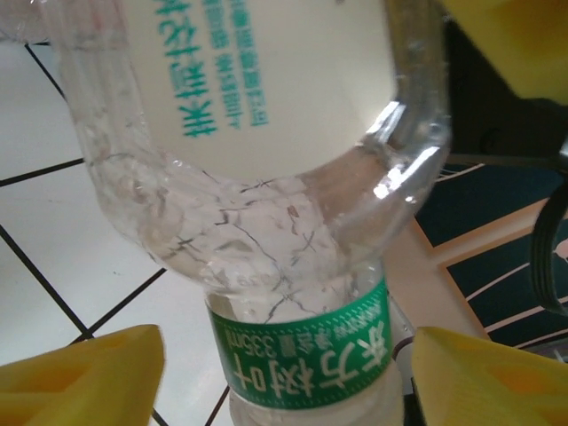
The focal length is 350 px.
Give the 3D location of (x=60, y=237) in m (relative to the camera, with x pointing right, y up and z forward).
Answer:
(-0.138, -0.014, 0.217)

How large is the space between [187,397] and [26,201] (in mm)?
162

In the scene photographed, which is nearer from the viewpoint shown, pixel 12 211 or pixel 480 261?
pixel 12 211

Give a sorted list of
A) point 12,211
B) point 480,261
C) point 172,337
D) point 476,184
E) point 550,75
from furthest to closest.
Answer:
point 480,261
point 476,184
point 172,337
point 12,211
point 550,75

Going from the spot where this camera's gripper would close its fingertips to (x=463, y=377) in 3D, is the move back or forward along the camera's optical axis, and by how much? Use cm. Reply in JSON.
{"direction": "back", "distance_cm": 2.5}

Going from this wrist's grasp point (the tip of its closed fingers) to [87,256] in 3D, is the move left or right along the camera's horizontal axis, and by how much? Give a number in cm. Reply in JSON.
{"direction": "left", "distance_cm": 12.8}

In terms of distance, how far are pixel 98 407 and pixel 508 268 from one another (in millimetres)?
647

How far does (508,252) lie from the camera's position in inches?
21.98

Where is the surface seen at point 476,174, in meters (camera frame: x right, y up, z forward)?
(0.296, 0.062, 0.532)

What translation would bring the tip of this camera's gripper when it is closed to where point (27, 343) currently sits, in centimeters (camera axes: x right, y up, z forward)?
(-13.3, -3.2, 8.5)

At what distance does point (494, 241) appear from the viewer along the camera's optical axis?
55.9 cm

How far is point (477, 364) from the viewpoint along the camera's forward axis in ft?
0.23

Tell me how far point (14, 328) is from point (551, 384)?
0.22 meters

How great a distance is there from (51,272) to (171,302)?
8.4 cm

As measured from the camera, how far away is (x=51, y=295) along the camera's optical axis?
198 millimetres

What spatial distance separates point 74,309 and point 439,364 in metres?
0.20

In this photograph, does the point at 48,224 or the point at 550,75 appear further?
the point at 48,224

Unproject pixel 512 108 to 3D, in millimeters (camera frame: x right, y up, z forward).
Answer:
(49, 23, 74)

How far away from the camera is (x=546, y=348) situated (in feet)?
1.92

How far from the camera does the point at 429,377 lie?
8.4cm

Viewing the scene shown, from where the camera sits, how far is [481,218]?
0.55m

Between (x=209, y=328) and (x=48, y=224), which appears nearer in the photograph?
(x=48, y=224)

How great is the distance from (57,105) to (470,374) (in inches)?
11.98

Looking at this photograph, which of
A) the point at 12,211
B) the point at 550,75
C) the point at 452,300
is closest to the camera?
the point at 550,75

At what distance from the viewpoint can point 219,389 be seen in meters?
0.26

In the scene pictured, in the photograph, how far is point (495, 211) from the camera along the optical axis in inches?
21.36

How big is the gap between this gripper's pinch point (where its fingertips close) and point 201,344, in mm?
192
